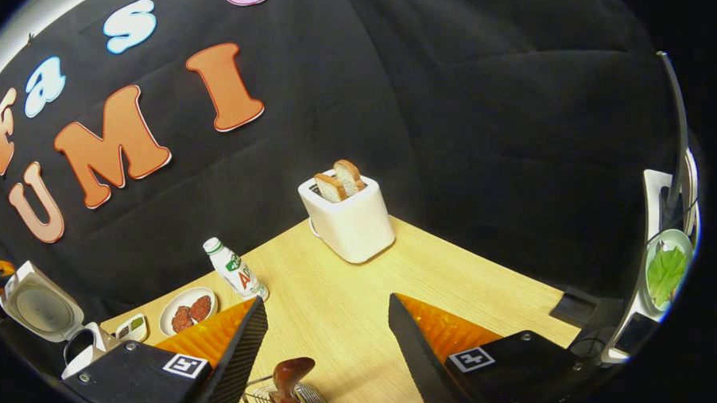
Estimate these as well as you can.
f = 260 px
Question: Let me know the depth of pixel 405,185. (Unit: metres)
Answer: 0.988 metres or so.

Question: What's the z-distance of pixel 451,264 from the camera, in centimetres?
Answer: Its depth is about 40.6 centimetres.

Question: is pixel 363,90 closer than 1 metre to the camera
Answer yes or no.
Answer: yes

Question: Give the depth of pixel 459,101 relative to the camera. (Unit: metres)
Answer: Close to 0.670 metres.

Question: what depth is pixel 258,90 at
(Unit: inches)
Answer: 25.5 inches, roughly.

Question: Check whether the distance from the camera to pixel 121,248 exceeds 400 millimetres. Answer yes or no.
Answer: yes

